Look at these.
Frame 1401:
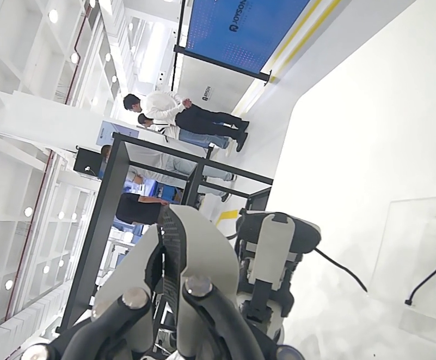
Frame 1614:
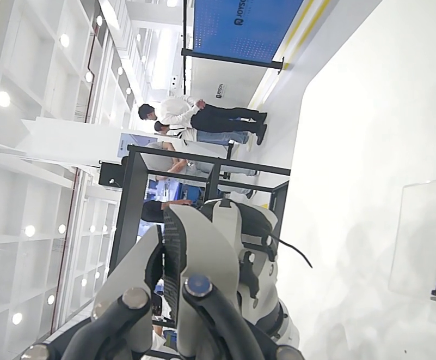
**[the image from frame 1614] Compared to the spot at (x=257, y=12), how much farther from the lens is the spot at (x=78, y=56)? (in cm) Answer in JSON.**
{"answer_cm": 298.0}

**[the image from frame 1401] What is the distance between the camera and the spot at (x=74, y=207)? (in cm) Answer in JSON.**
{"answer_cm": 724.9}

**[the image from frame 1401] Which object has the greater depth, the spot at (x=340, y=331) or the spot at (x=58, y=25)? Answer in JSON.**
{"answer": "spot at (x=58, y=25)"}

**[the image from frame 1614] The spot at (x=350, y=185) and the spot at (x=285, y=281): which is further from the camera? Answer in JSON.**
{"answer": "spot at (x=285, y=281)"}

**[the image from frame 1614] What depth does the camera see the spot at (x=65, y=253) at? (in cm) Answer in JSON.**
{"answer_cm": 629.9}

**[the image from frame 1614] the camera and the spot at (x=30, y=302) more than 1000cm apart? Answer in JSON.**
{"answer": false}

